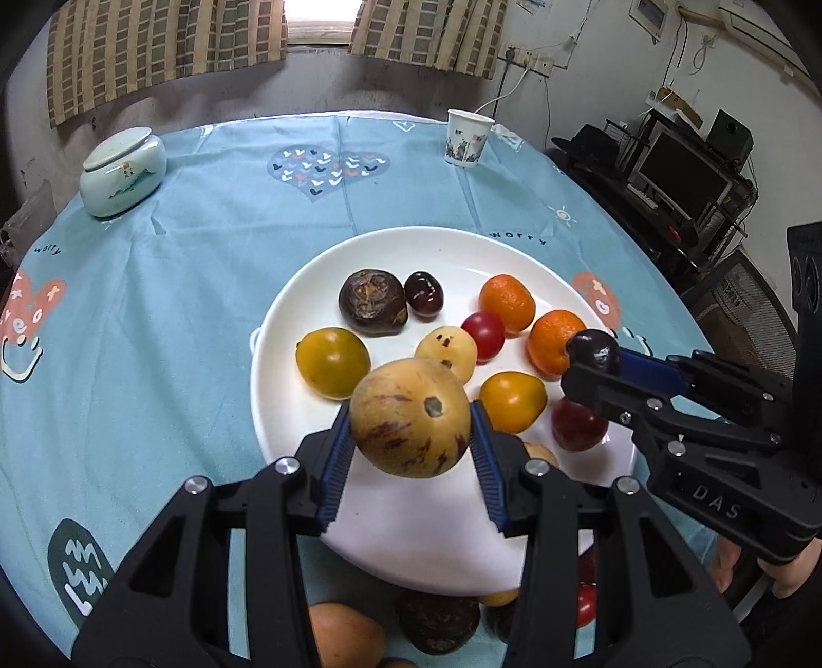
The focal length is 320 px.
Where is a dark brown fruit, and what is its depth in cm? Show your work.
Pixel: (372, 295)
Endpoints: (338, 302), (405, 302)
Size in pixels = 405 − 338 = 67 px
True size ≈ 4.3 cm
Distance from the camera = focal length × true size / size in pixels = 320 × 4.3 / 67 = 20.5 cm
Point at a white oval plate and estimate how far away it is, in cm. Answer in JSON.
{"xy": [417, 534], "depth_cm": 13.8}
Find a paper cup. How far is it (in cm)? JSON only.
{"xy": [469, 128], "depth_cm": 38.5}
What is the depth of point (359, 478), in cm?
15.2
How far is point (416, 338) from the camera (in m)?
0.22
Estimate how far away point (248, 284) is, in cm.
22.4
